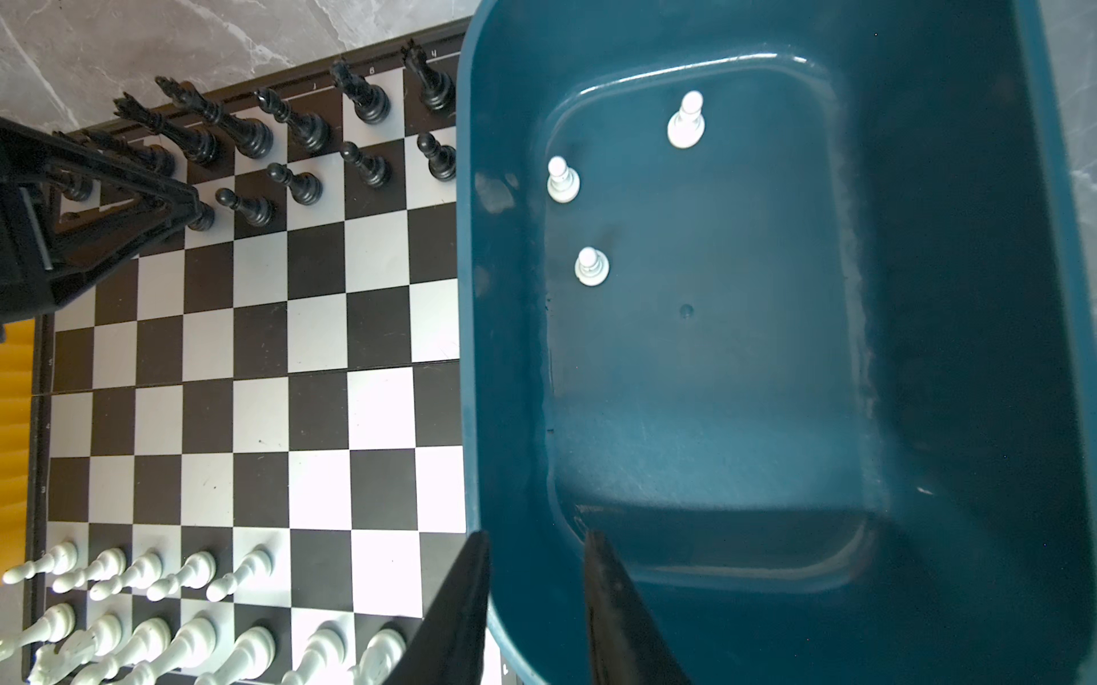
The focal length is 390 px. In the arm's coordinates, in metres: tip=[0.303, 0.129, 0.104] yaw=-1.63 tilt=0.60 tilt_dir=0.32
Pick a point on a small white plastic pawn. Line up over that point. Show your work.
Small white plastic pawn: pixel (687, 122)
Going straight down, the gripper lands at: (579, 465)
Offset right in the image ~ 0.051 m
Offset up in the image ~ 0.142 m
Image right, in the arm's axes = (cos(yaw), sin(yaw)) = (cos(-1.63), sin(-1.63)) = (-0.059, -0.998)
Image up, in the arm's axes = (-sin(yaw), cos(yaw)) = (0.998, -0.059)
Move = offset right * image right + offset up * image up = 0.051 * (-0.059, -0.998) + 0.142 * (0.998, -0.059) = (0.139, -0.059) m
Target = tip + move = (0.303, 0.129) + (0.139, -0.059) = (0.442, 0.070) m
Length of the move = sqrt(0.139**2 + (-0.059)**2) = 0.151 m
Lined up before moving (within 0.02 m)? 0.151 >= 0.02, so no
